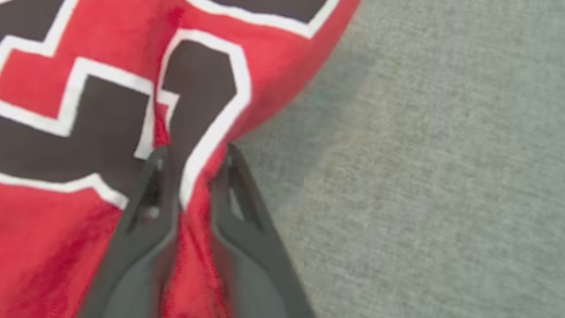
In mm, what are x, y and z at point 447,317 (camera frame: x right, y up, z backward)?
(38, -37, -132)

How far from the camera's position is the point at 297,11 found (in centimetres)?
10.4

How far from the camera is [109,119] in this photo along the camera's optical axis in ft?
0.318

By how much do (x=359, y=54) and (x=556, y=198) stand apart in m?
0.069

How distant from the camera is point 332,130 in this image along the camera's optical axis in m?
0.156

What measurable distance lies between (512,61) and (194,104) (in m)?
0.124

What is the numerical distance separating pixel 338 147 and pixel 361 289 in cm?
4.1

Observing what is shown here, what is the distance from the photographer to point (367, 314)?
5.11 inches

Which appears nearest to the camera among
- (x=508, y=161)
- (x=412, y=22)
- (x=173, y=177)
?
(x=173, y=177)

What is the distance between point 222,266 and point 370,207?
0.245 feet

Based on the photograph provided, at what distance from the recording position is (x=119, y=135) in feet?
0.322

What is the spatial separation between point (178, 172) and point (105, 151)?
0.061 ft

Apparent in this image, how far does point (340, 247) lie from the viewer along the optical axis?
13.7 centimetres

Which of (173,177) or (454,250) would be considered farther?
(454,250)

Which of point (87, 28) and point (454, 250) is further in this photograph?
point (454, 250)

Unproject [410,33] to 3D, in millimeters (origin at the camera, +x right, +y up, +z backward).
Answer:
(43, 44, -182)

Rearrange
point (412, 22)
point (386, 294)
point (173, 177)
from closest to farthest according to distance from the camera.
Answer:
1. point (173, 177)
2. point (386, 294)
3. point (412, 22)

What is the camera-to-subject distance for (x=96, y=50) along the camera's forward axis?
0.095m

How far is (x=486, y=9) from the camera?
0.632ft

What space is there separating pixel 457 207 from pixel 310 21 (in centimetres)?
7.1

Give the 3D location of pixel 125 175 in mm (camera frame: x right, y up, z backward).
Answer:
(-32, -4, -99)

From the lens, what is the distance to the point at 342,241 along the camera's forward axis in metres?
0.138

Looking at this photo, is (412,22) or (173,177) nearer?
(173,177)
